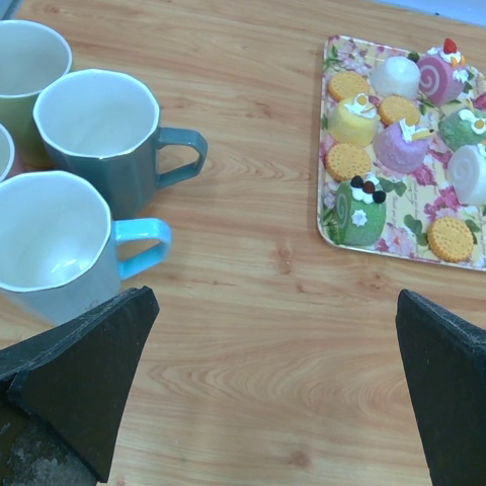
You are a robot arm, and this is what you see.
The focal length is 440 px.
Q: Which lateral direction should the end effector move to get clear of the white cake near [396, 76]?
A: left
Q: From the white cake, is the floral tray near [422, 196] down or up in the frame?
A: down
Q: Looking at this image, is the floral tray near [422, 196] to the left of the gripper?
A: no
